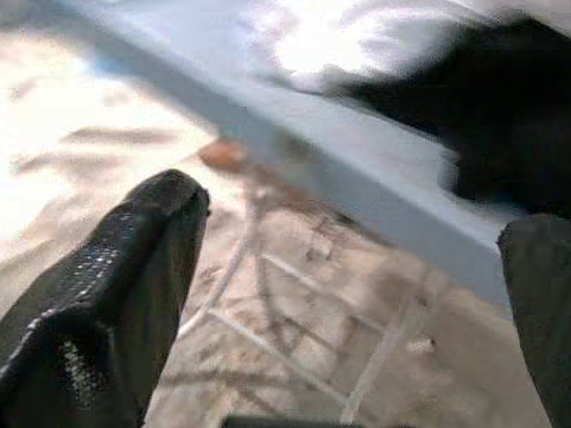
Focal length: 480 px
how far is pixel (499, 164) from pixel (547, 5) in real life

23.8 cm

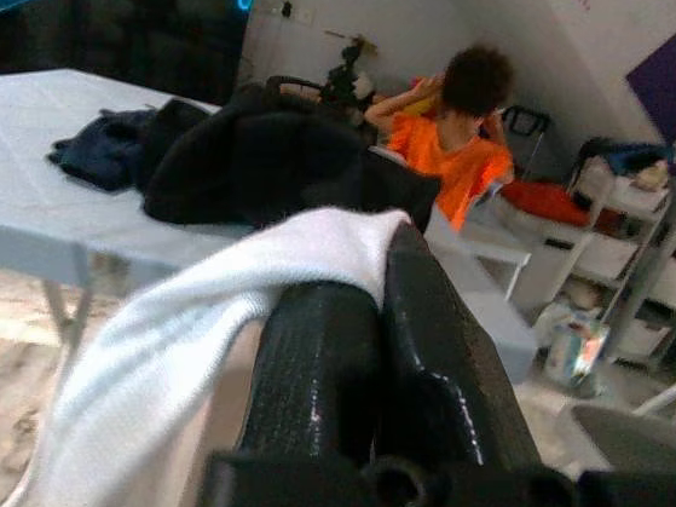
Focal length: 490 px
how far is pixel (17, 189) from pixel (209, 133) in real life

17.2 cm

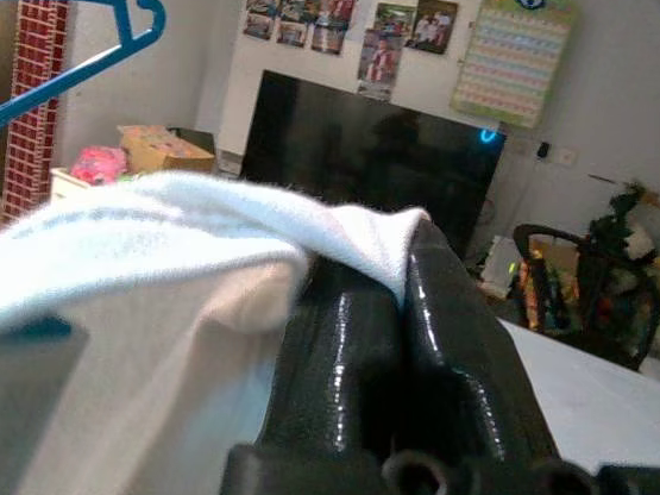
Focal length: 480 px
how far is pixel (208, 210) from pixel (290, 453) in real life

4.1 cm

